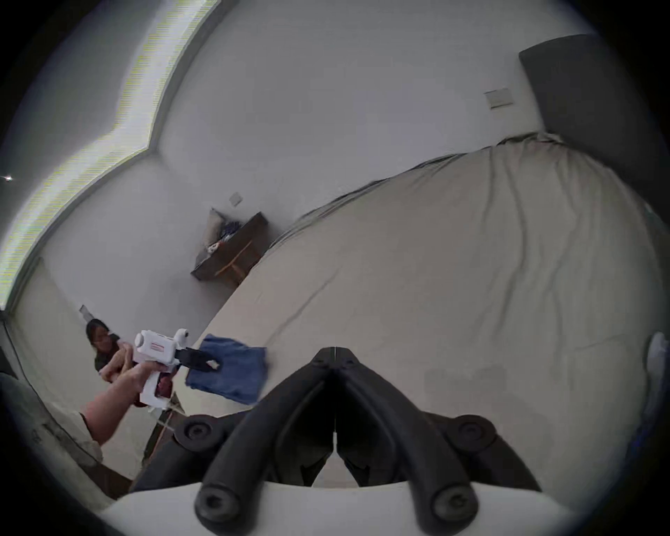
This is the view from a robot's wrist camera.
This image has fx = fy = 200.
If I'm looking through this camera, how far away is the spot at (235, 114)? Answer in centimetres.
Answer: 107.4
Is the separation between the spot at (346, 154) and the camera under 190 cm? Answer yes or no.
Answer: Yes.
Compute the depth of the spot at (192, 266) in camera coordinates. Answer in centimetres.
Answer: 190.2
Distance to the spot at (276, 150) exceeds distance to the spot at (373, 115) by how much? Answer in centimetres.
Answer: 33.7
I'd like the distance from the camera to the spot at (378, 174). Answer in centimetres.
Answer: 115.6
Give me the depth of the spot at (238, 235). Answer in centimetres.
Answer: 151.6
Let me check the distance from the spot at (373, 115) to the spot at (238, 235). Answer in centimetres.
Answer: 133.5
